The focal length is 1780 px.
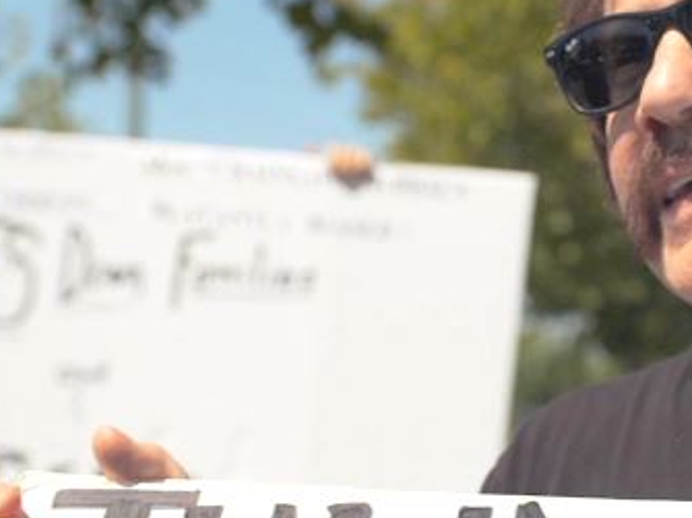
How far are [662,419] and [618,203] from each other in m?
0.24

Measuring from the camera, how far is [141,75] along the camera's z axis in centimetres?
699

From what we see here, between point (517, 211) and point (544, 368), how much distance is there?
18.3 meters

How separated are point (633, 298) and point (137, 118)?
6187mm

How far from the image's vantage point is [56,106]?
977 inches

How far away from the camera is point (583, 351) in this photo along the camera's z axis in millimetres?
21725

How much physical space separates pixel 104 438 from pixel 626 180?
0.58 m

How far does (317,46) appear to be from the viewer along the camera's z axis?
6512 millimetres

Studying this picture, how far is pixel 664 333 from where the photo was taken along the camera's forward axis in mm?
18631

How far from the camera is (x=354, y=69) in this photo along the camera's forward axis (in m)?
24.4

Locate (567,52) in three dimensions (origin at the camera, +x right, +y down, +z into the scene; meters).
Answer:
(0.23, -0.21, 1.81)

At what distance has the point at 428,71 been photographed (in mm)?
22671

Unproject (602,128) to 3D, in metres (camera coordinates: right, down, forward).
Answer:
(0.28, -0.14, 1.92)

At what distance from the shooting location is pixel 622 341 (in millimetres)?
20059

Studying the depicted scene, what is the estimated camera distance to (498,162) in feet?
71.3

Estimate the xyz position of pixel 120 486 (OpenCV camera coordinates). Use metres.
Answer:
(-0.22, 0.23, 1.83)

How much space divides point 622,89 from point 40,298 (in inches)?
80.6

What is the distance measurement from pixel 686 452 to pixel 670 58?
16.5 inches
